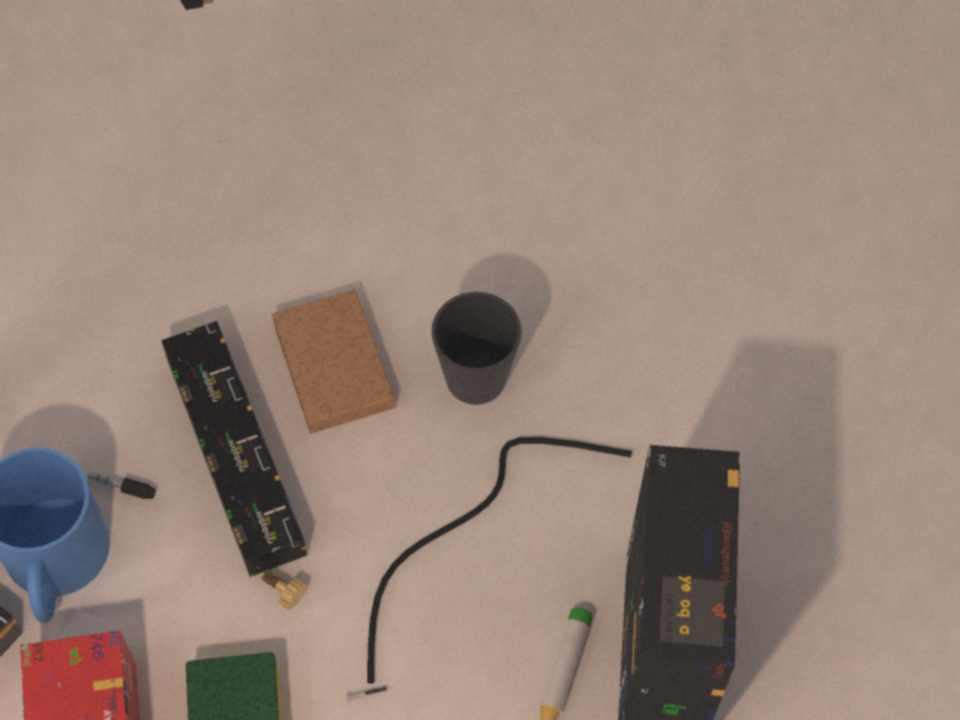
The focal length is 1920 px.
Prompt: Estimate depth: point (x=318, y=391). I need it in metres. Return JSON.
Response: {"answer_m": 1.53}

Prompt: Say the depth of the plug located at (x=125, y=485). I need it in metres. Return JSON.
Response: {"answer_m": 1.50}

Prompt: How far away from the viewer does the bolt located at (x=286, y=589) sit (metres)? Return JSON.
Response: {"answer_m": 1.45}

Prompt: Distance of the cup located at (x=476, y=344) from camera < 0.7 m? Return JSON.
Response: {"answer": false}

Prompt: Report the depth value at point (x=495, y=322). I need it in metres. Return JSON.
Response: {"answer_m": 1.52}

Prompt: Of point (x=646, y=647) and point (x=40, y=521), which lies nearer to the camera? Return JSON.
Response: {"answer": "point (x=646, y=647)"}

